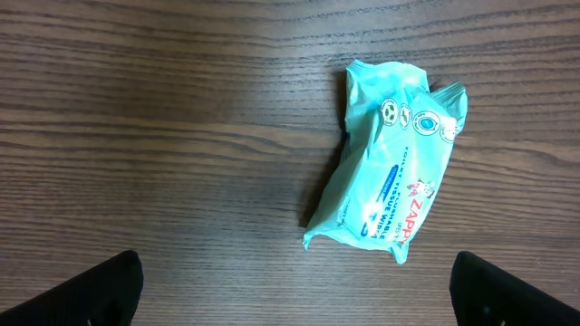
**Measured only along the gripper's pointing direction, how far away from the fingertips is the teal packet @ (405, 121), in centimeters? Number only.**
8.3

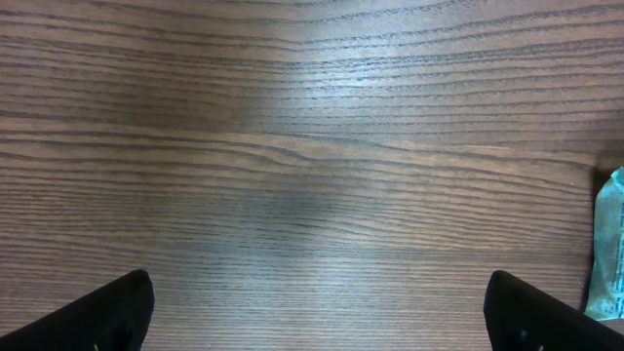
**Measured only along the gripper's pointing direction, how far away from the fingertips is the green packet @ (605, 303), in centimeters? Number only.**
10.9

